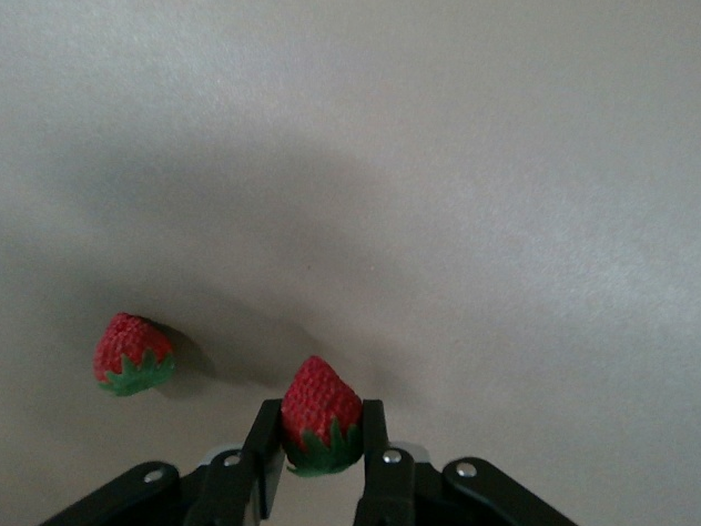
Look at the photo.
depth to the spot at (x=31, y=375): 205 mm
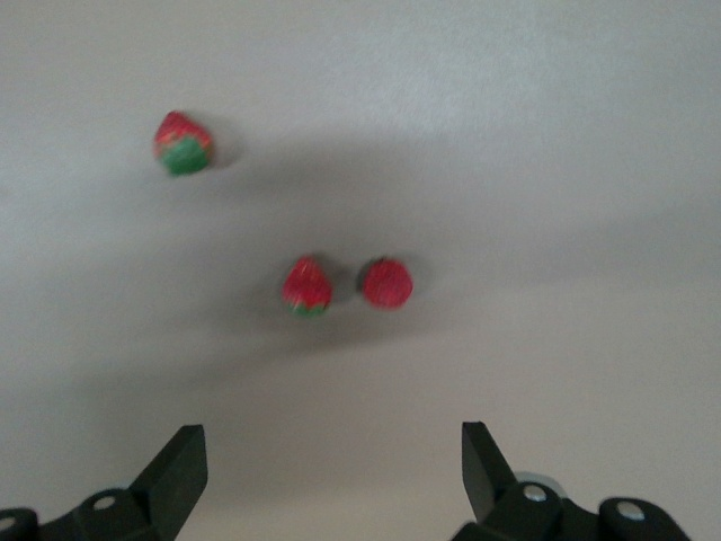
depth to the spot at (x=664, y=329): 301 mm
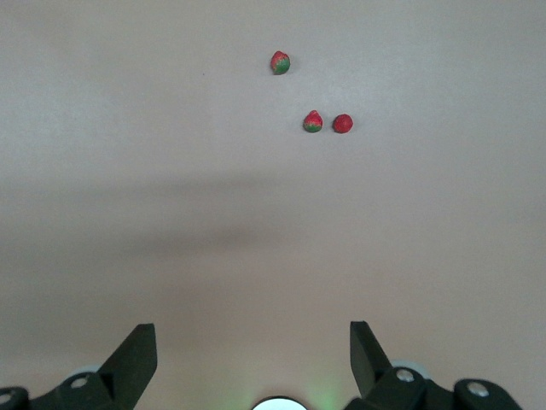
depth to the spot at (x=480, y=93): 564 mm
